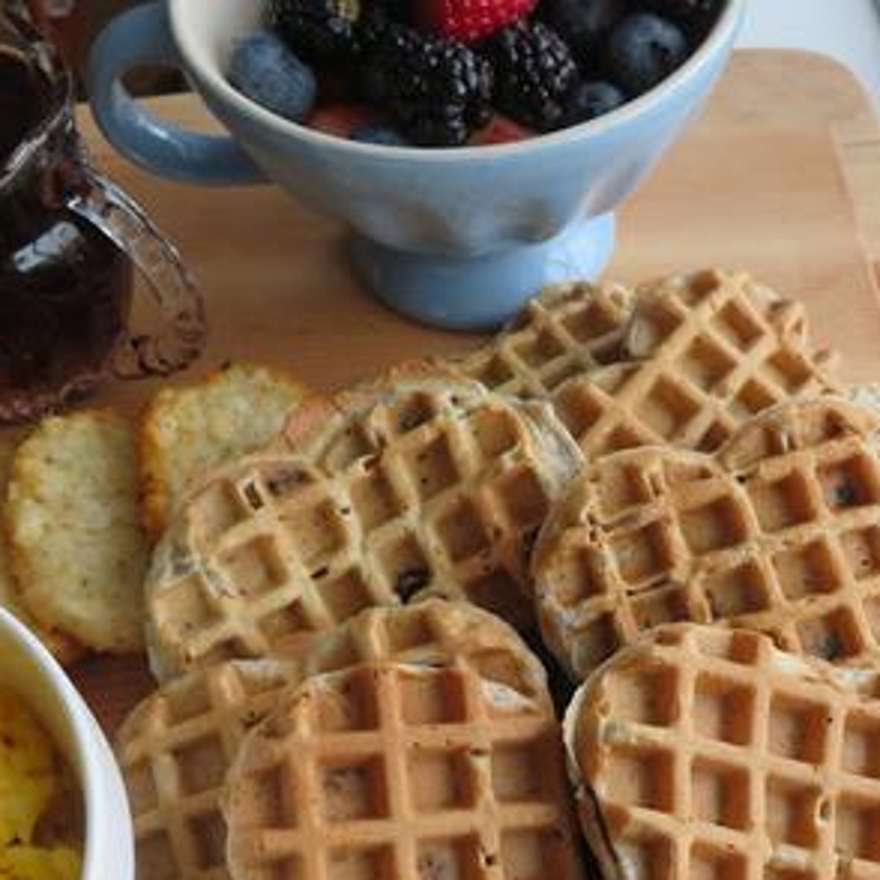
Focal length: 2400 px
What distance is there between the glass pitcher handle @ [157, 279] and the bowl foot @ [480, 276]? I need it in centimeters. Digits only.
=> 7.6
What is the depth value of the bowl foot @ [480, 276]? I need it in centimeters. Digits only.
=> 55.6
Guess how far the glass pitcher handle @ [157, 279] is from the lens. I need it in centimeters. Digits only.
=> 53.6
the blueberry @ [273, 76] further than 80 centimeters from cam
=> No
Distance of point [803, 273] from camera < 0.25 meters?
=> No
